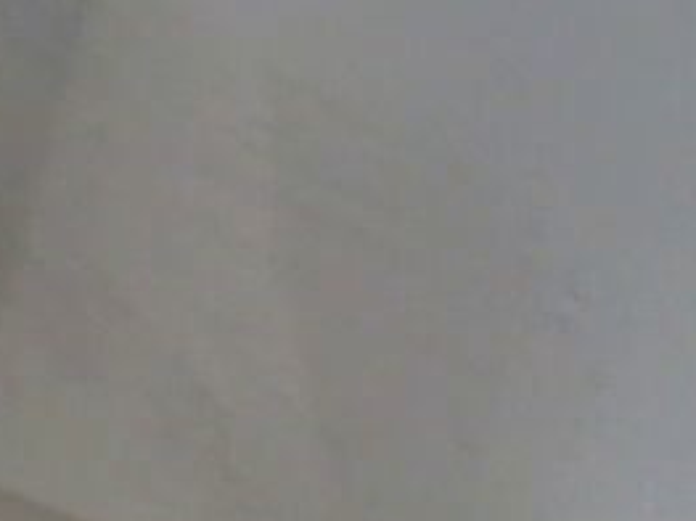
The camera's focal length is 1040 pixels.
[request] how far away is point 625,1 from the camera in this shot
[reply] Somewhere near 138 mm.
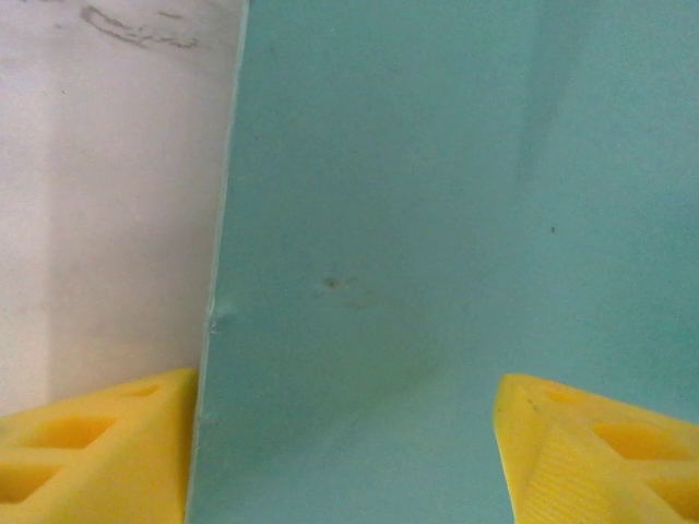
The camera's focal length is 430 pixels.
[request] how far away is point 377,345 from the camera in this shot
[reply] Somewhere near 116 mm.
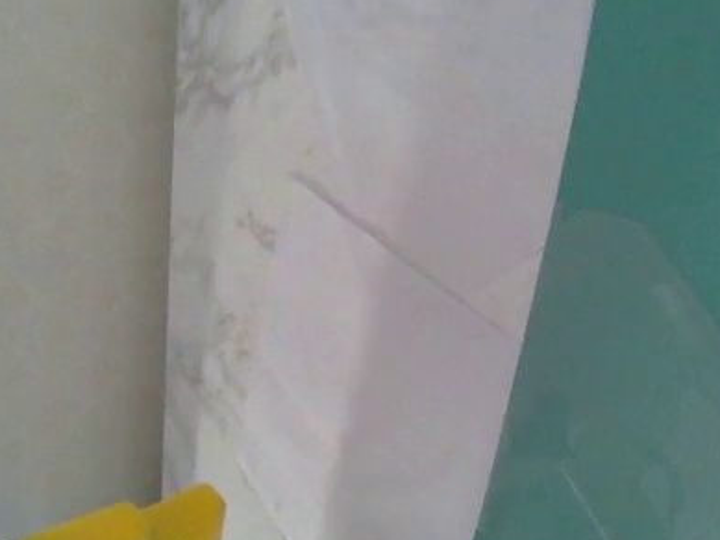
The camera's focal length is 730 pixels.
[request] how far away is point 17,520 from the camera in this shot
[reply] Somewhere near 644 mm.
